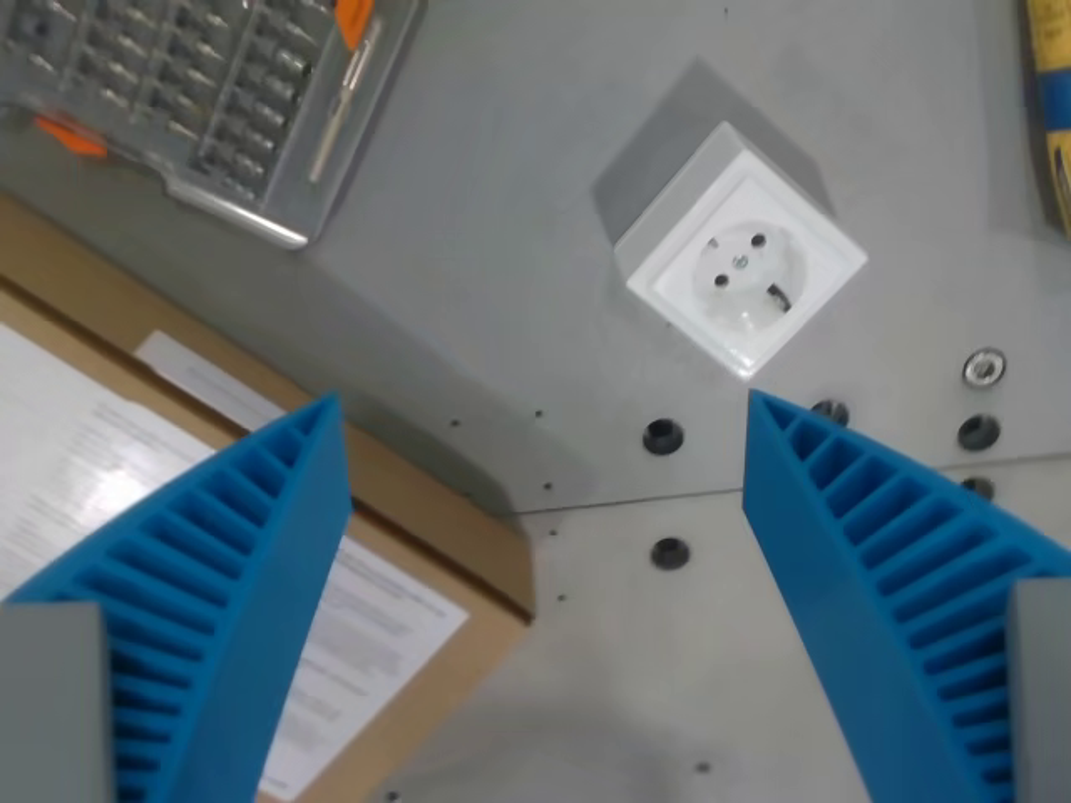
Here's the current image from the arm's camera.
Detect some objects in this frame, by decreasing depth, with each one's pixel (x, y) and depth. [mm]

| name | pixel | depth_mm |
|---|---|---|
| metal ring | [984, 368] | 426 |
| brown cardboard box | [496, 621] | 408 |
| brown cardboard box | [91, 291] | 376 |
| white power socket | [730, 251] | 367 |
| screwdriver bit set case | [253, 114] | 364 |

